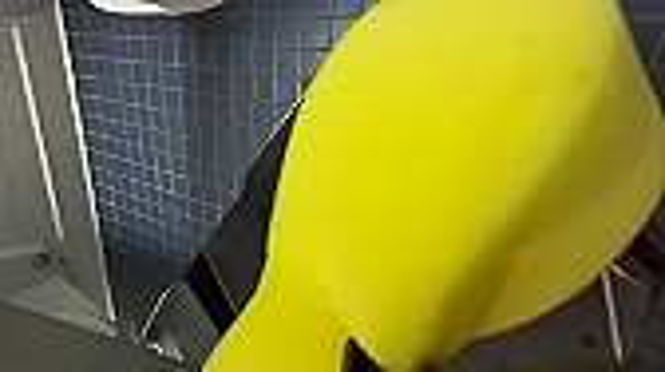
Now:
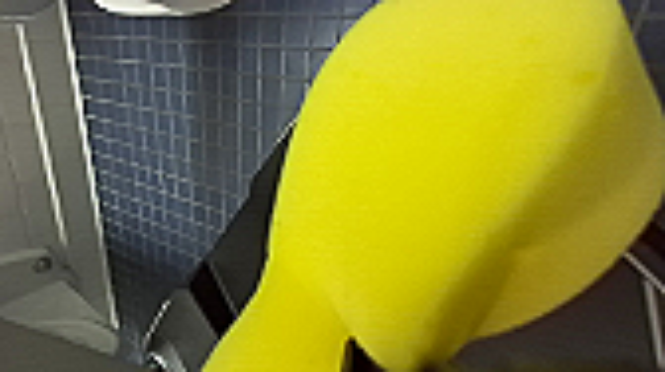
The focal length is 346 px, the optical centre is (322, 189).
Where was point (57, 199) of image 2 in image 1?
[53, 196]
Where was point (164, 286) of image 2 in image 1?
[160, 280]
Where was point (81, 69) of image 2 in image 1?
[77, 69]
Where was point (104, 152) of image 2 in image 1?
[99, 148]
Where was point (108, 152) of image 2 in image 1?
[103, 148]
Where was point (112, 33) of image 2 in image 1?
[109, 33]
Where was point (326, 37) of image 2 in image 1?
[318, 37]
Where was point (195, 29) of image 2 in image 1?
[189, 29]
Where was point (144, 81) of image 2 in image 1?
[140, 80]
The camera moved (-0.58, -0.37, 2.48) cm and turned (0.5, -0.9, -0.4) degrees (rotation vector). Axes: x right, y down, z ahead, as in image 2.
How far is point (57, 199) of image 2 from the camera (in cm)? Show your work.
In image 1: (53, 196)
Lens distortion: small
Without the rotation = (53, 196) rotated by (-0.5, 0.9, 0.4) degrees = (62, 197)
Parallax in x = 62 − 57 = 5 px, too small to triangulate
Depth ≈ 96.8 cm
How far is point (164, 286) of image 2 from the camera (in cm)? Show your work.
In image 1: (160, 280)
Lens distortion: small
Without the rotation = (160, 280) rotated by (-0.5, 0.9, 0.4) degrees = (166, 281)
Parallax in y = 281 − 286 = -5 px, too small to triangulate
Depth ≈ 98.9 cm
